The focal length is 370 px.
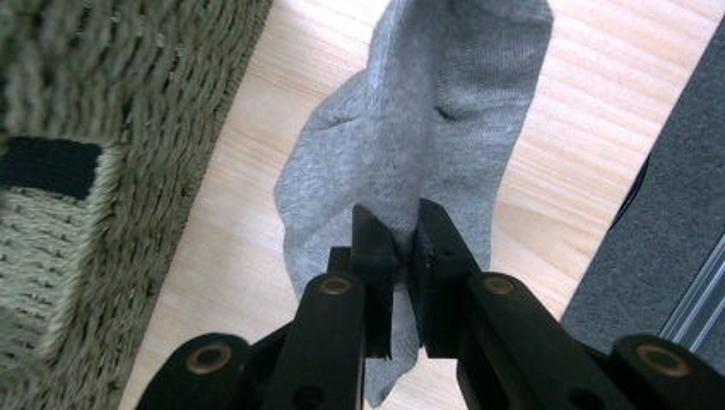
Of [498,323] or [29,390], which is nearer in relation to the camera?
[498,323]

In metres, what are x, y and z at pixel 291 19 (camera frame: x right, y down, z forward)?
(-0.034, -0.088, 0.177)

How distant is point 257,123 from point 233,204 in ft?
0.14

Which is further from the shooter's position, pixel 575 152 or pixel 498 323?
pixel 575 152

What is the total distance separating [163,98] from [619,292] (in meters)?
1.07

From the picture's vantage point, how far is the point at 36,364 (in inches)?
4.96

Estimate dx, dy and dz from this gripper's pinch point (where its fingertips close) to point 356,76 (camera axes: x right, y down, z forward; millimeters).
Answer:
(-11, -67, 61)

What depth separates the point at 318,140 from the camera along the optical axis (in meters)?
0.17

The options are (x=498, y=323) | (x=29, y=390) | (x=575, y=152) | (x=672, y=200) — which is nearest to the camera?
(x=498, y=323)

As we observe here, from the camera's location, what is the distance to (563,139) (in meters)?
0.17

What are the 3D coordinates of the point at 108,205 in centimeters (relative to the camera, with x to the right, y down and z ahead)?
(-8.6, 0.0, 12.6)

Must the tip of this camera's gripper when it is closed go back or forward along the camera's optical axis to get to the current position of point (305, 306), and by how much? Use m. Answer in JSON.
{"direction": "back", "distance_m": 0.045}

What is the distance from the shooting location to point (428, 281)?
0.08 metres

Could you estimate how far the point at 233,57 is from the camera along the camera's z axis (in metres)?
0.16

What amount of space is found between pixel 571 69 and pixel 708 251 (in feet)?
3.34

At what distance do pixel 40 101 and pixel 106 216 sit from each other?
50 millimetres

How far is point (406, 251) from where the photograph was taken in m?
0.10

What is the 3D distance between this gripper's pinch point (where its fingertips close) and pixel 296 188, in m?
0.07

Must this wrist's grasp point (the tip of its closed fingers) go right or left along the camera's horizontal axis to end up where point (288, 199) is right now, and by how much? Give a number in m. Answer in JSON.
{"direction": "left", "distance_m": 0.044}

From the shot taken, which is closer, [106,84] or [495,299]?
[495,299]

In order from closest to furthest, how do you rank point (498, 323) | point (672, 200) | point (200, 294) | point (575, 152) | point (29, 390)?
1. point (498, 323)
2. point (29, 390)
3. point (575, 152)
4. point (200, 294)
5. point (672, 200)

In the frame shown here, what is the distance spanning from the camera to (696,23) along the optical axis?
165 mm

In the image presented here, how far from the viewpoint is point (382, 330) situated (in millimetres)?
82

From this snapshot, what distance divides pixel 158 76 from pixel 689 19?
8.72 inches

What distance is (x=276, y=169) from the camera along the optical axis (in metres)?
0.19

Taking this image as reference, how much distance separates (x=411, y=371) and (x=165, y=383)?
0.534ft

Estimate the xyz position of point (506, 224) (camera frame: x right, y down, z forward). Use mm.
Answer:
(71, 10, 181)
